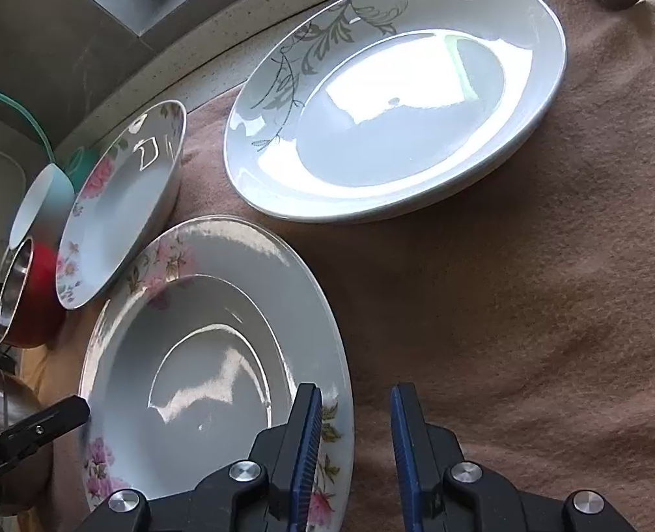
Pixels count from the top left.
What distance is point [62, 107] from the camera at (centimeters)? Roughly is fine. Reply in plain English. Point [62, 107] sits 52 cm from the camera.
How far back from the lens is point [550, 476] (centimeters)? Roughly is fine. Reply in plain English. The distance between the lens and point [550, 476] is 10 cm.
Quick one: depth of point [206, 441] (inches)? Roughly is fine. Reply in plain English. The z-distance from the camera to point [206, 441] is 7 in.
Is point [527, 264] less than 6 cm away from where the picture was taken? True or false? False.
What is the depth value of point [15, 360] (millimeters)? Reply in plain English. From the viewpoint of this photo, point [15, 360] is 487 mm away.
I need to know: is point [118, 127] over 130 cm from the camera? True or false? False.
